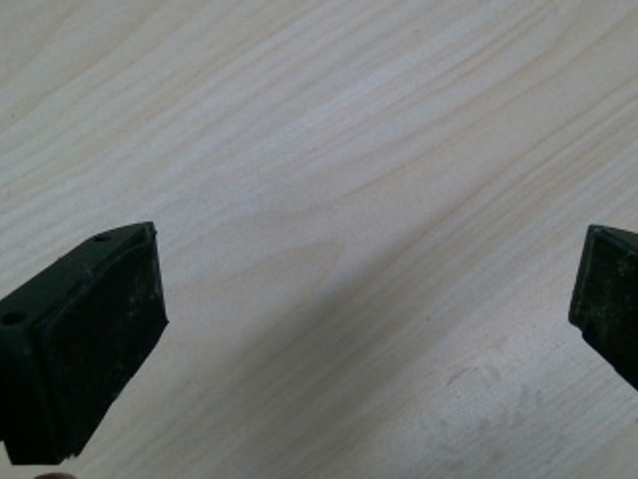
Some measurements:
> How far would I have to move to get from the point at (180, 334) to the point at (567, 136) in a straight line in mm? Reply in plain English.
The distance from the point at (180, 334) to the point at (567, 136) is 160 millimeters.
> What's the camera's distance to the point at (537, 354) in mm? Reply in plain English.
Judging by eye, the point at (537, 354) is 147 millimeters from the camera.
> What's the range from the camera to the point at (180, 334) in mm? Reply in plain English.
The image puts the point at (180, 334) at a depth of 148 millimeters.
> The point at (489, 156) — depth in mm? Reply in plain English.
The point at (489, 156) lies at roughly 160 millimeters from the camera.
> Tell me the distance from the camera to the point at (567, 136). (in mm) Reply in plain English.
The point at (567, 136) appears at a camera distance of 162 millimeters.
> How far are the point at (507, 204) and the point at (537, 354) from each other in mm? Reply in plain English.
A string stretched from the point at (507, 204) to the point at (537, 354) would measure 54 millimeters.
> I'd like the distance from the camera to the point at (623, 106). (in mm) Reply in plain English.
The distance from the camera to the point at (623, 106) is 164 millimeters.
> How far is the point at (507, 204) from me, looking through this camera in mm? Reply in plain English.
The point at (507, 204) has a depth from the camera of 157 millimeters.
